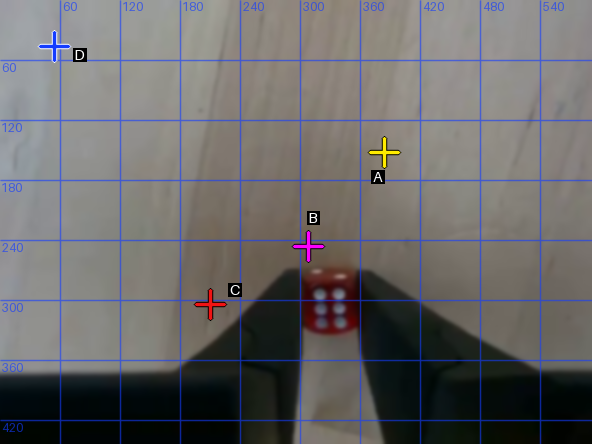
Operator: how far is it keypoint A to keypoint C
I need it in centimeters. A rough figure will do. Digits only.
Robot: 6
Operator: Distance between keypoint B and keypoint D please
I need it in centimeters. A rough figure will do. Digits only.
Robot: 9
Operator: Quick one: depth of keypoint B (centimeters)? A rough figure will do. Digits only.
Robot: 11
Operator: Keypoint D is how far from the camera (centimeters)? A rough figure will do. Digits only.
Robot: 11
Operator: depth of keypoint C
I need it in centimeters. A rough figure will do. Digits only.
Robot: 11
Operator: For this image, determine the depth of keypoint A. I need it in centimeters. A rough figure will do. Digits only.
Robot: 10
